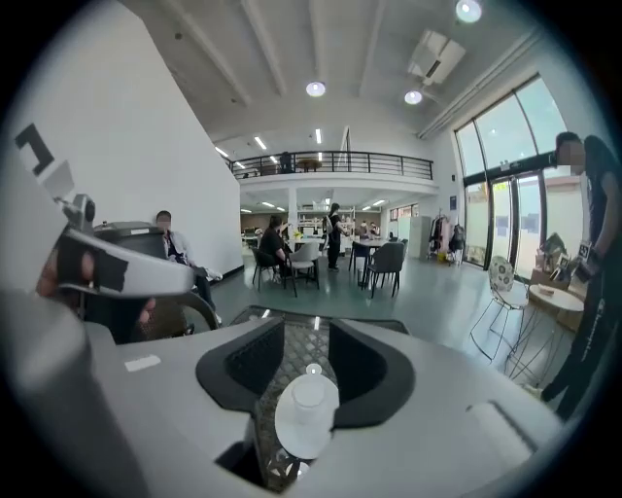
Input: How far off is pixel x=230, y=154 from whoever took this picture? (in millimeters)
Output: 5739 millimeters
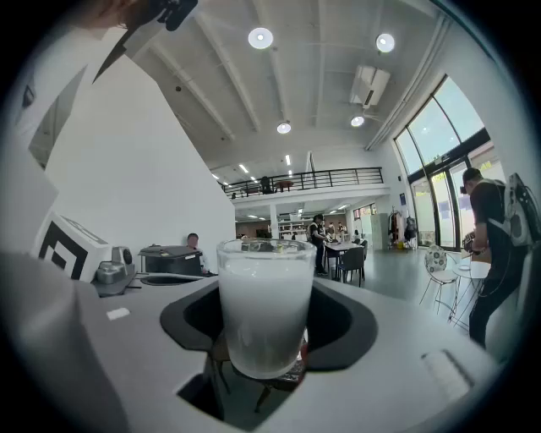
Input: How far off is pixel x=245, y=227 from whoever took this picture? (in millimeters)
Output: 7834 millimeters
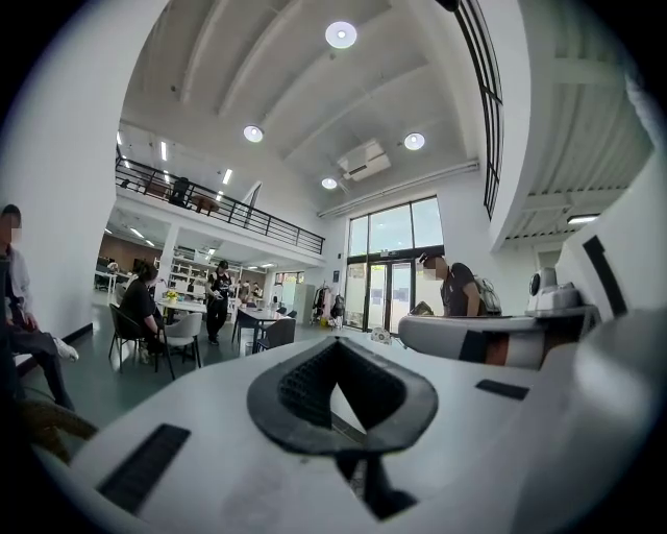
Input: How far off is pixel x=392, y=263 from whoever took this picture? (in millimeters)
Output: 4591 millimeters
